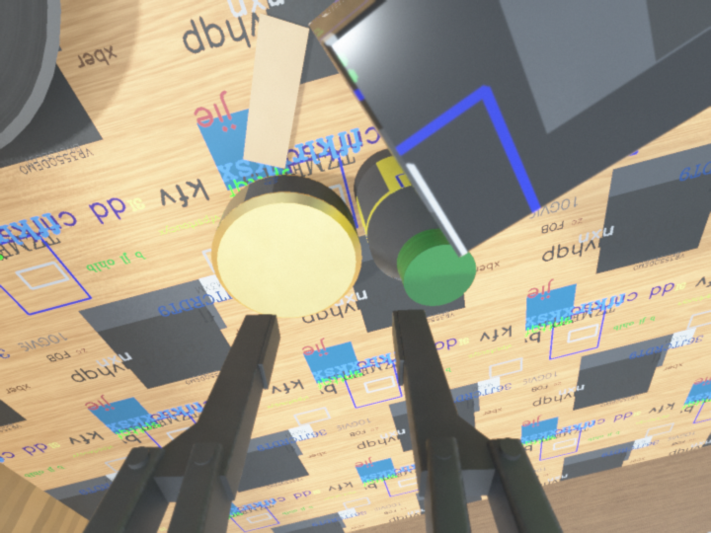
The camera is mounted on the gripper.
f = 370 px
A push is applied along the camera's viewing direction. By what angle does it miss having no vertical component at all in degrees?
56 degrees.
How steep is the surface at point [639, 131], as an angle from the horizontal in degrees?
0 degrees.
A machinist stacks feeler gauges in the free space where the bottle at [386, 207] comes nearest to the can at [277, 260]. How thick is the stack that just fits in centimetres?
0.5 cm.
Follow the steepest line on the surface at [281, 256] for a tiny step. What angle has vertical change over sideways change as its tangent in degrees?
0 degrees.
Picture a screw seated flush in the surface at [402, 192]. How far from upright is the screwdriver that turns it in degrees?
89 degrees.
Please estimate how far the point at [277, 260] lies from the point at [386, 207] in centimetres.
7.6 cm.
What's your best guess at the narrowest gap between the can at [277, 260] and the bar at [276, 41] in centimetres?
0.3 cm.
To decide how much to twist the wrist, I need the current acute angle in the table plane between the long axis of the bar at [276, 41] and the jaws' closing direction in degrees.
73 degrees.
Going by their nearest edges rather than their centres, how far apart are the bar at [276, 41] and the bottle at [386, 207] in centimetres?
4.1 cm.
